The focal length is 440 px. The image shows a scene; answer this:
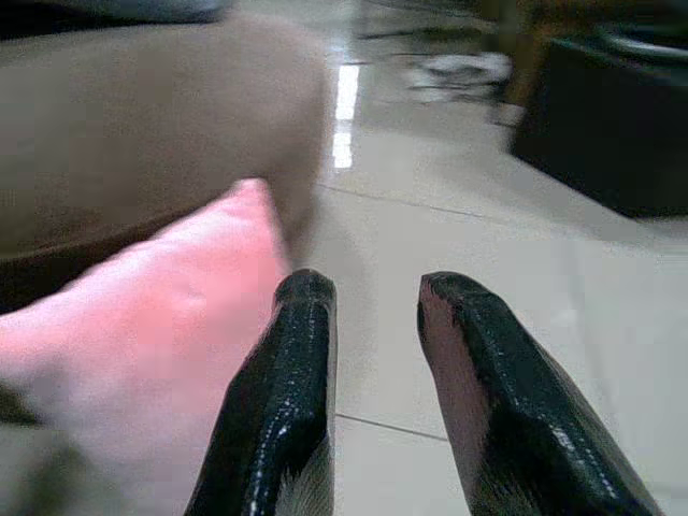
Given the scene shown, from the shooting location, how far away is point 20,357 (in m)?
0.302

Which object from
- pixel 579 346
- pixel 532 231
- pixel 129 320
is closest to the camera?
pixel 129 320

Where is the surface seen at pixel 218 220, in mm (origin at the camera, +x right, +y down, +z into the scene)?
(-115, -30, 403)

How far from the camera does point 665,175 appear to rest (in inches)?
35.64

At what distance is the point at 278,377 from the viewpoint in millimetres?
61

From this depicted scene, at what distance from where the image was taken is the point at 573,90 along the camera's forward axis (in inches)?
38.76

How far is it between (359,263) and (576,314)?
0.409m

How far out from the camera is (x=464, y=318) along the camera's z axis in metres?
0.072

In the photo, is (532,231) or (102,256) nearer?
(102,256)

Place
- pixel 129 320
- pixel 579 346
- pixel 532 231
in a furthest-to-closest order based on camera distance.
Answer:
pixel 532 231
pixel 579 346
pixel 129 320

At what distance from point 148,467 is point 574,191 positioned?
3.511 ft

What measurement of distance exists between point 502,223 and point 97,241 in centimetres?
80.5

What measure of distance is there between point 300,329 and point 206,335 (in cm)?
32.5

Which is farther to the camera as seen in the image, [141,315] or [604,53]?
[604,53]

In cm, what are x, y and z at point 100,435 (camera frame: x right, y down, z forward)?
(-18.5, 14.0, 33.4)

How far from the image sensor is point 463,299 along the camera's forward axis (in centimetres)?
7.7

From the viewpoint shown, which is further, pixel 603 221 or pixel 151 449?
pixel 603 221

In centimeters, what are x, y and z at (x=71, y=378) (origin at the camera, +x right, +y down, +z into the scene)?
(-19.7, 9.1, 31.7)

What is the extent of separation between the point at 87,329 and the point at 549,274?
79.8 centimetres

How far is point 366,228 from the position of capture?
0.906 meters

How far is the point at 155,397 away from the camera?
0.349 m

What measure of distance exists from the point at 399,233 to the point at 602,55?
0.572 meters

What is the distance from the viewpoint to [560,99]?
3.337 feet
